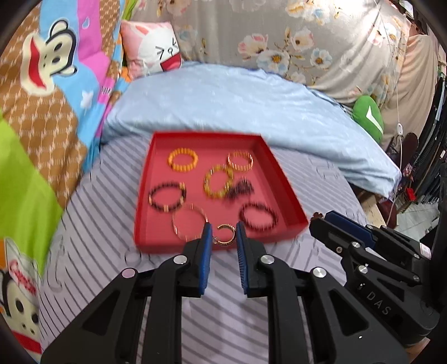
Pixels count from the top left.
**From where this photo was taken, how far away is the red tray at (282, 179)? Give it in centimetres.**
29.9 centimetres or so.

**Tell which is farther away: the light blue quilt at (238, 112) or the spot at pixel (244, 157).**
The light blue quilt at (238, 112) is the farther one.

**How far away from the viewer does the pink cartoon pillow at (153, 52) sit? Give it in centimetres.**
About 60.6 centimetres.

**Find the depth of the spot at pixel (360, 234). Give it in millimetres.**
I'd estimate 113 millimetres.

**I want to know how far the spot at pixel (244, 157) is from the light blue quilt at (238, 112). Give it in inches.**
About 7.2 inches.

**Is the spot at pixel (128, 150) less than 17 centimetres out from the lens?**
No.

